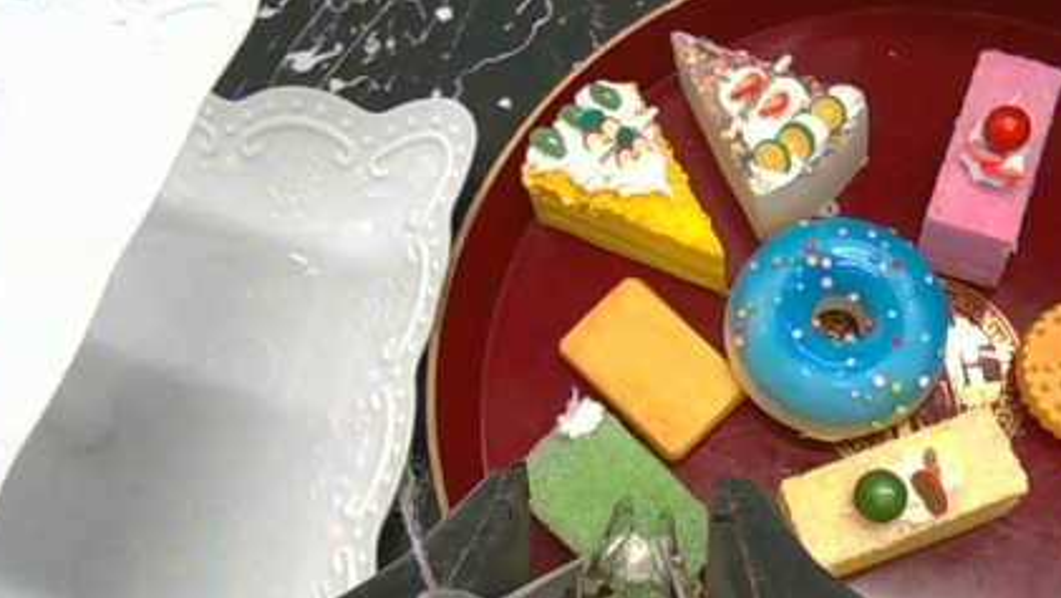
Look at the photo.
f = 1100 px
To reach the horizontal middle of the picture, the red tray located at 880,11 must slide left.
the on-screen vertical direction for getting the blue doughnut to the red tray located at 880,11 is up
